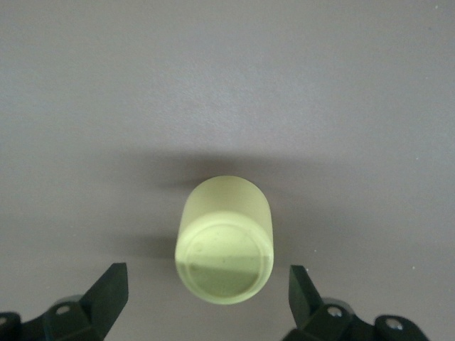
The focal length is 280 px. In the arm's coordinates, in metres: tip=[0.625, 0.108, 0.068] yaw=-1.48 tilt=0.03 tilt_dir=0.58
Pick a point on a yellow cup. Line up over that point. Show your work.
Yellow cup: pixel (225, 241)
Going straight down, the gripper lands at: (211, 271)
Offset right in the image ≈ 0.009 m
Offset up in the image ≈ 0.023 m
Image right, in the arm's axes = (cos(yaw), sin(yaw)) = (cos(-1.48), sin(-1.48)) = (0.091, -0.996)
Image up, in the arm's axes = (-sin(yaw), cos(yaw)) = (0.996, 0.091)
Move = offset right · image right + offset up · image up = 0.009 · (0.091, -0.996) + 0.023 · (0.996, 0.091) = (0.024, -0.007) m
Target = tip + move = (0.625, 0.108) + (0.024, -0.007) = (0.649, 0.101) m
Length of the move = √(0.024² + (-0.007)²) = 0.025 m
Lined up to begin with (within 0.02 m)? 0.025 ≥ 0.02, so no
